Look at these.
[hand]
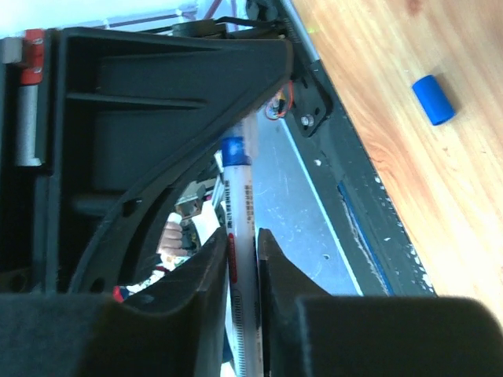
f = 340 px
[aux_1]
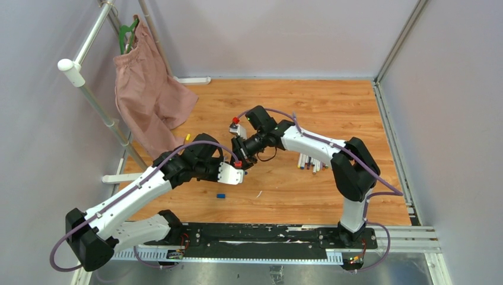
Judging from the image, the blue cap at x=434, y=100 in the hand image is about 3.2 centimetres long.
